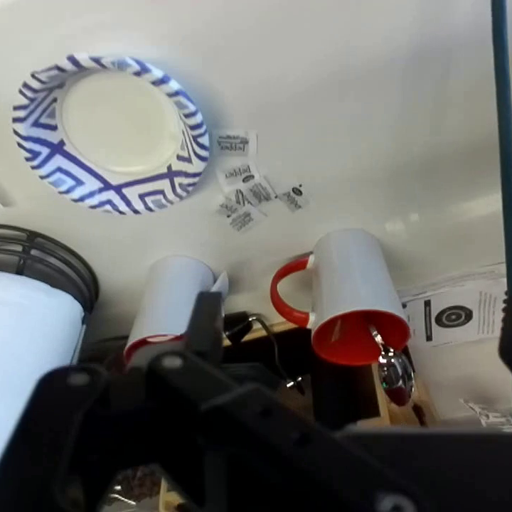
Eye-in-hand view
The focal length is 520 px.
Question: the mug at (355, 296), width
Answer: Approximately 10.1 centimeters

Question: Camera-to-mug at (355, 296) range?
Answer: Approximately 46.0 centimeters

